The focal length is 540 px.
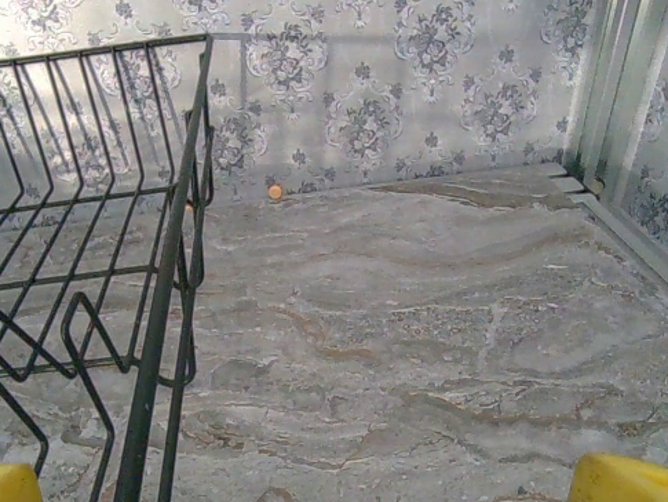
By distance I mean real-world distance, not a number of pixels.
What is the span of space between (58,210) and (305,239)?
0.23 meters

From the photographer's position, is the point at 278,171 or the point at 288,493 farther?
the point at 278,171

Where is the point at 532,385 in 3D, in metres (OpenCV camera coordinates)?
(0.097, 0.066, 0.267)

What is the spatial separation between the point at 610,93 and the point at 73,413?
452 mm

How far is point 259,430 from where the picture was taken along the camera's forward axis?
251mm

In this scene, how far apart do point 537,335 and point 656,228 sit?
21.8cm

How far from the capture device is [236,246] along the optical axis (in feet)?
1.27

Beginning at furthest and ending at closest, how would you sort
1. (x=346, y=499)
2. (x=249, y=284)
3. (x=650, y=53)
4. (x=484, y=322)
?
1. (x=650, y=53)
2. (x=249, y=284)
3. (x=484, y=322)
4. (x=346, y=499)

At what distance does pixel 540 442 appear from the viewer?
240mm

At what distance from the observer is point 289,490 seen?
0.23 meters

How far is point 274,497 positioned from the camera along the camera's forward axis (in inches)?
8.74

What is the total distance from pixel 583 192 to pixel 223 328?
1.051 feet

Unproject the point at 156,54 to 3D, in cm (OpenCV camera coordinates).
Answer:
(-13.4, -14.8, 40.5)

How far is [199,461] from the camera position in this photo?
0.24m

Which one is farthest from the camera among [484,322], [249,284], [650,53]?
[650,53]

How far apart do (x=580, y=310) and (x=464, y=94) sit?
22.3 cm

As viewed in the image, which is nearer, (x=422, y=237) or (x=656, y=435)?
(x=656, y=435)

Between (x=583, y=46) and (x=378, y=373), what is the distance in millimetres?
334

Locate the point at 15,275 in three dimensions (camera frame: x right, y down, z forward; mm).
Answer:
(-231, 17, 373)

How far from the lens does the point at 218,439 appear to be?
9.77 inches

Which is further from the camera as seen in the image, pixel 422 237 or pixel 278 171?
pixel 278 171

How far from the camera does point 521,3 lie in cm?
42.6

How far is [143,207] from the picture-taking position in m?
0.46
